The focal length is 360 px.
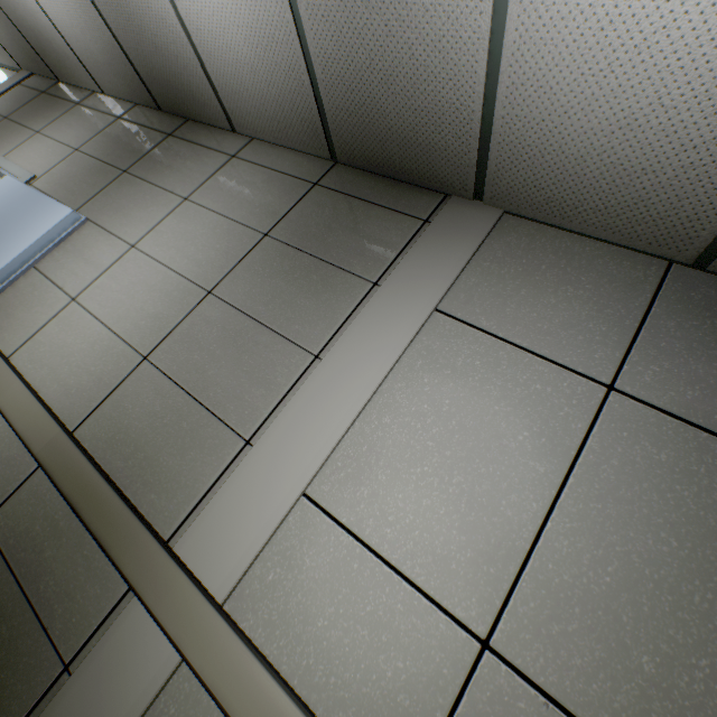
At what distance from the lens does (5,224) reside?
2459 millimetres

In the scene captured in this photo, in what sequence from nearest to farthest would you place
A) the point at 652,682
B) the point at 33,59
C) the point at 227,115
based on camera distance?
the point at 652,682
the point at 227,115
the point at 33,59

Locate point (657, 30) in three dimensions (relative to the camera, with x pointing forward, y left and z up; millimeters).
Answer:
(1060, -882, 969)

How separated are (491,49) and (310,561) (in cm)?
202

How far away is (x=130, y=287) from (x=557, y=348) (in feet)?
7.71

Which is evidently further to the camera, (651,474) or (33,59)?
(33,59)

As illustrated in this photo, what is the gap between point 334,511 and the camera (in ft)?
4.48

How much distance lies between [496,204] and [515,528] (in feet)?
5.02

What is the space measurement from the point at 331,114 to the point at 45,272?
7.05 feet

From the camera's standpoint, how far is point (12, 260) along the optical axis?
2.16 m

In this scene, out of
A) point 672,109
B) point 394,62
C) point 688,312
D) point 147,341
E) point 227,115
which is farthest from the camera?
point 227,115

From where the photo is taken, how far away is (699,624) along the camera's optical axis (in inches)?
40.6

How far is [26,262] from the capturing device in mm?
2207

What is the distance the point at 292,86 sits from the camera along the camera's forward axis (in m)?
2.06

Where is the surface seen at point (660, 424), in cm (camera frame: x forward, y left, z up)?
(129, -109, -24)

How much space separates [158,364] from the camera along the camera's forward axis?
1.86m

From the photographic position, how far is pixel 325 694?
1120mm

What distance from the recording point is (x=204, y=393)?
5.64 ft

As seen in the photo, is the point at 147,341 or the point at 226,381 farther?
the point at 147,341

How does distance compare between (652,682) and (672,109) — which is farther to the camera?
(672,109)

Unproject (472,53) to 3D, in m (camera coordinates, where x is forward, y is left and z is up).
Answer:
(1.39, -0.44, 1.18)

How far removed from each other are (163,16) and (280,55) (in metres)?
0.98

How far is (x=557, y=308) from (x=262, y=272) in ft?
4.94
